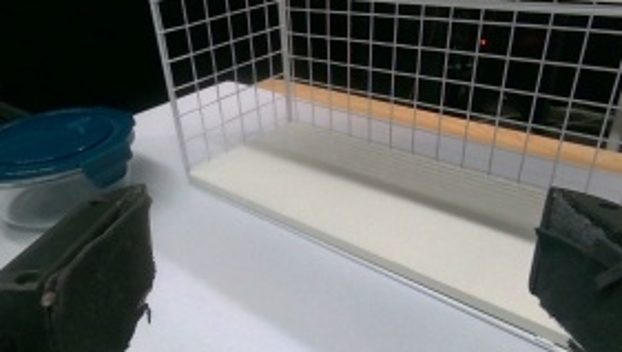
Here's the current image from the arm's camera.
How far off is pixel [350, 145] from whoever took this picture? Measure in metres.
Approx. 0.501 metres.

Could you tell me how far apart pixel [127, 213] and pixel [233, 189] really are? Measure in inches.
Approx. 13.9 inches.

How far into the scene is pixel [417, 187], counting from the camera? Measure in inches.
Approx. 16.5 inches.

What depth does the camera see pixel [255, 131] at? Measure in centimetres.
Approx. 57.1 centimetres.

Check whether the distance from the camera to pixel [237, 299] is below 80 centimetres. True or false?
True.

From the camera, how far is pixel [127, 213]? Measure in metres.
Approx. 0.084 metres.

